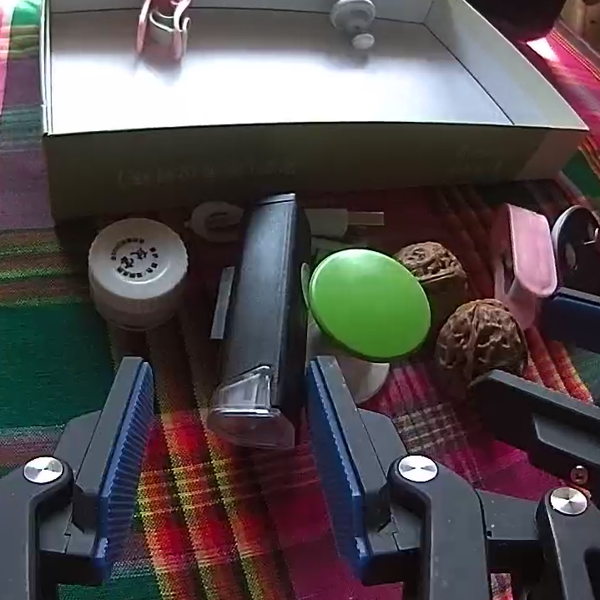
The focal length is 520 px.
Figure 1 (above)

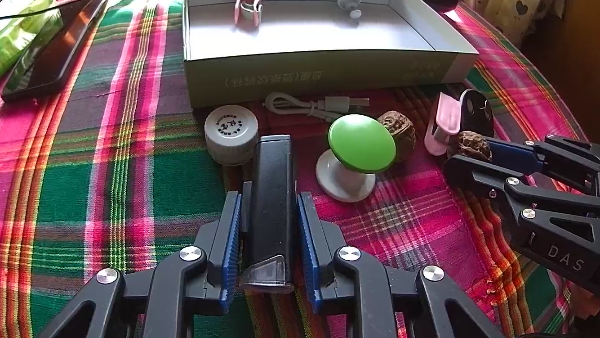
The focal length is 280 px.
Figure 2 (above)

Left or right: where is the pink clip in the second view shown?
right
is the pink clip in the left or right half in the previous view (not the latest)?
right
